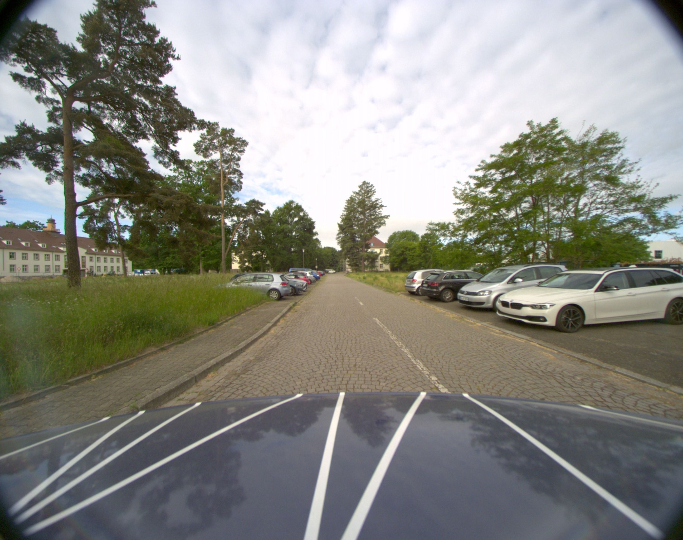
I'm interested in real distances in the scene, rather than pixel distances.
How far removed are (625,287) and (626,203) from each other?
13202mm

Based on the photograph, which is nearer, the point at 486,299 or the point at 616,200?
the point at 486,299

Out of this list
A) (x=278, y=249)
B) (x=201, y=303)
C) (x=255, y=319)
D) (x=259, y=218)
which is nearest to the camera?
(x=201, y=303)

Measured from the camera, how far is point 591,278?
6.21 metres

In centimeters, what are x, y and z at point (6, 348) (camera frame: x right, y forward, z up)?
(-463, 330, -104)

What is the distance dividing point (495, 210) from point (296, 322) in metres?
14.3

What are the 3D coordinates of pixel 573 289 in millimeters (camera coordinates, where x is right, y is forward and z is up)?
(6808, 7082, -486)

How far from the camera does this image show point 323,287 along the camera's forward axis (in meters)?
22.8

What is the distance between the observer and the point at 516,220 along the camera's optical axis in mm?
13992

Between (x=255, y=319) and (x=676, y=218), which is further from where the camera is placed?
(x=676, y=218)

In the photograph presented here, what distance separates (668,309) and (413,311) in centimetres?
626

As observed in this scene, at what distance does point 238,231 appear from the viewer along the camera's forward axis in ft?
193

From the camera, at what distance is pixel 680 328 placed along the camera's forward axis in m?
5.76

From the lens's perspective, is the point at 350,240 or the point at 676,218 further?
the point at 350,240

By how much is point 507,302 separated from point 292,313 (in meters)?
7.31

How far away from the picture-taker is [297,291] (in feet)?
49.3

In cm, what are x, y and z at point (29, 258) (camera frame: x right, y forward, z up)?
(-9909, 7593, 448)

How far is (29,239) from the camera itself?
258 feet

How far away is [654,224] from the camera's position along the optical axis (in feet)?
41.2

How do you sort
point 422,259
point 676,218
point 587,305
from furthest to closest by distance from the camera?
1. point 422,259
2. point 676,218
3. point 587,305

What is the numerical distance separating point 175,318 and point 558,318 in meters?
8.96

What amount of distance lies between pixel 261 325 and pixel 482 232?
13.0 meters

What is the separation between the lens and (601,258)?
15.9 metres
